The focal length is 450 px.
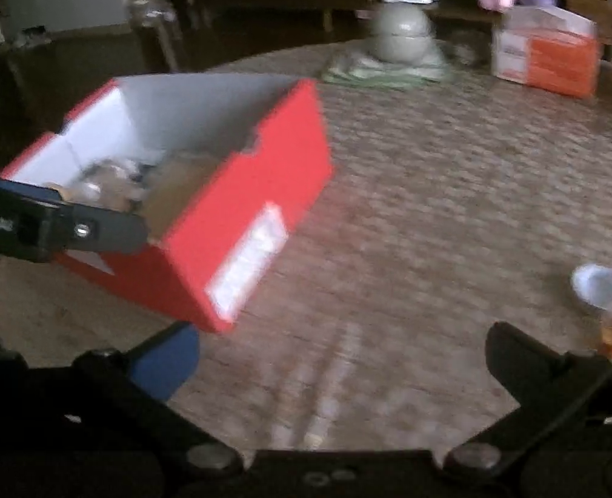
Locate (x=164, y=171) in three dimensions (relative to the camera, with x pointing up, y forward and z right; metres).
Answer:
(0.068, 0.391, -0.129)

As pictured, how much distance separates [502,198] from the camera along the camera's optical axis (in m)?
0.380

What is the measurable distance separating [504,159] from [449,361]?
0.760 ft

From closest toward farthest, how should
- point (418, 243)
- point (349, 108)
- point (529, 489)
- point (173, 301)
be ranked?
1. point (529, 489)
2. point (173, 301)
3. point (418, 243)
4. point (349, 108)

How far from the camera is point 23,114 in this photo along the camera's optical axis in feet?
7.554

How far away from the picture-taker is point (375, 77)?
56.1 cm

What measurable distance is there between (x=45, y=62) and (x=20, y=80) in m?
0.265

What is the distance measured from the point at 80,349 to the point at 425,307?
29.2 centimetres

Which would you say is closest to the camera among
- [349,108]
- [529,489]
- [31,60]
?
[529,489]

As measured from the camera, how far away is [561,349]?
0.270m

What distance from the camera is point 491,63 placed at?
55.5cm

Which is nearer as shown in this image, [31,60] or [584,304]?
[584,304]

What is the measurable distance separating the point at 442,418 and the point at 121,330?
0.265 meters

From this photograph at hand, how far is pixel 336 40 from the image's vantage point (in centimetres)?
189.9

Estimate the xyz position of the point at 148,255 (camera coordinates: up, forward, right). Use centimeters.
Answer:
(-0.5, 27.9, -10.1)

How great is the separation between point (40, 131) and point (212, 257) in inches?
88.83

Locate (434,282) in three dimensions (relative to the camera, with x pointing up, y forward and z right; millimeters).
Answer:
(-26, 334, 97)

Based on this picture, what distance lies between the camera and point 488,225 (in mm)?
361

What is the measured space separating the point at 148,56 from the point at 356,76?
2.210 metres

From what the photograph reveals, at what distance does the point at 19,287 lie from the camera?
43.2cm

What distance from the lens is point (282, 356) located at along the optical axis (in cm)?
31.8

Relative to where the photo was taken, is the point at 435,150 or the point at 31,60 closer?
the point at 435,150
